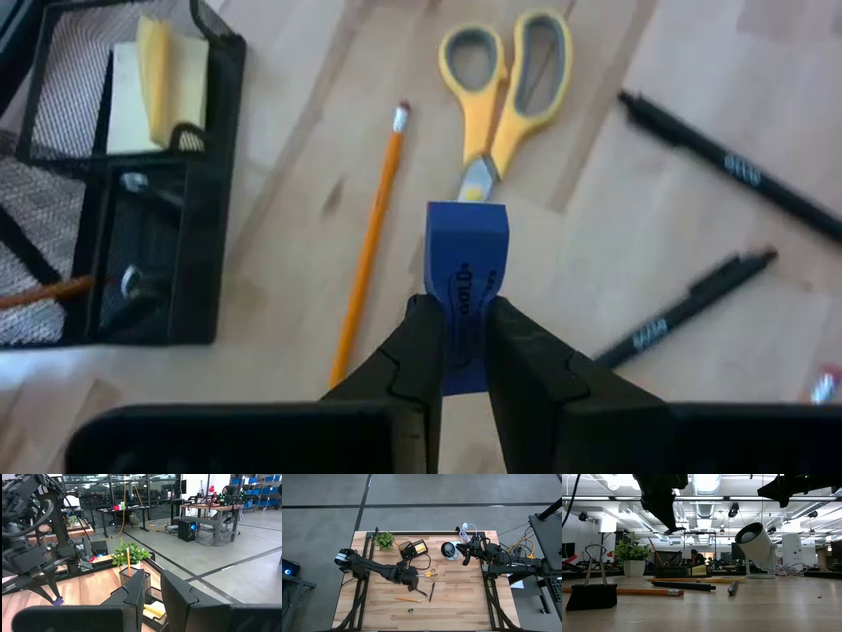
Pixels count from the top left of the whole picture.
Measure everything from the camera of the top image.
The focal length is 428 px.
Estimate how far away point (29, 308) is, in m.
0.266
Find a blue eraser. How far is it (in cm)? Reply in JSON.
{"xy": [463, 285], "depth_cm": 9.5}
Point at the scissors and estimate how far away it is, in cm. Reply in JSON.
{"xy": [504, 80], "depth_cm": 25.1}
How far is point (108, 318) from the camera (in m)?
0.254
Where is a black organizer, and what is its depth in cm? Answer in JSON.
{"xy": [128, 185], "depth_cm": 26.6}
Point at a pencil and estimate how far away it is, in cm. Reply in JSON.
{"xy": [371, 244], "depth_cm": 24.7}
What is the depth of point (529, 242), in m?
0.234
